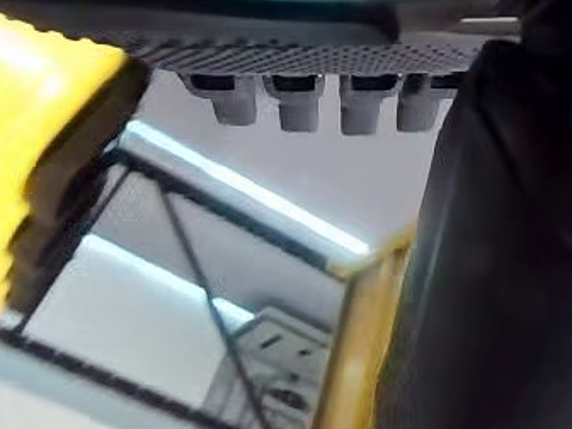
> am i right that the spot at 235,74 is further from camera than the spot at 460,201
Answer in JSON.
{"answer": true}
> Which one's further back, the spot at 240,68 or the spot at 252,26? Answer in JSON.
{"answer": "spot at 240,68"}
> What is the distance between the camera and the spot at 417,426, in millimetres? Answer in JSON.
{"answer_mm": 68}
